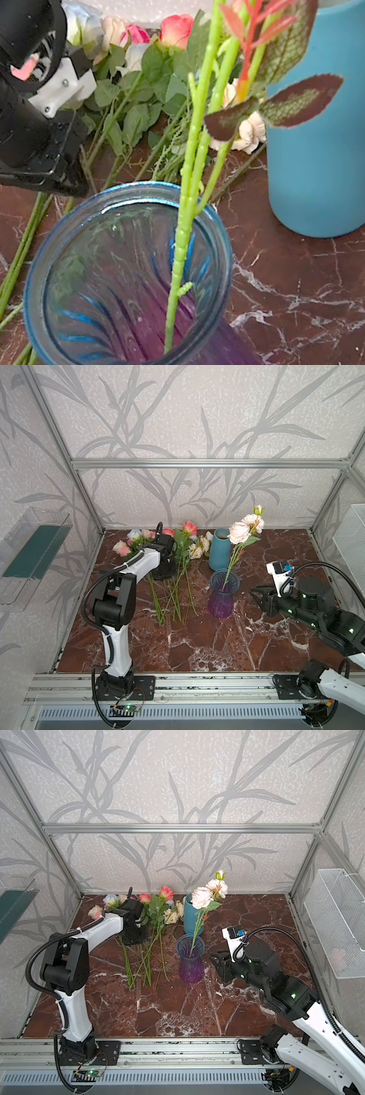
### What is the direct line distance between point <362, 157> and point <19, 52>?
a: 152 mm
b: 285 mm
b

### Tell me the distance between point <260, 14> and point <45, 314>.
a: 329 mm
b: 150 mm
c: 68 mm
b

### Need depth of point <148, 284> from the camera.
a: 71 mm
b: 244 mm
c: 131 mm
b

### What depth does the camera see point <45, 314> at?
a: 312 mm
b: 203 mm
b

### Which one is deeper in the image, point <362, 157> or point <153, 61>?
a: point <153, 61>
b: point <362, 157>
a

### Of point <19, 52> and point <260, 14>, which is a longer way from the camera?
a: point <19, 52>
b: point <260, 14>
a

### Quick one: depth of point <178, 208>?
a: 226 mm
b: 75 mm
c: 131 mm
a

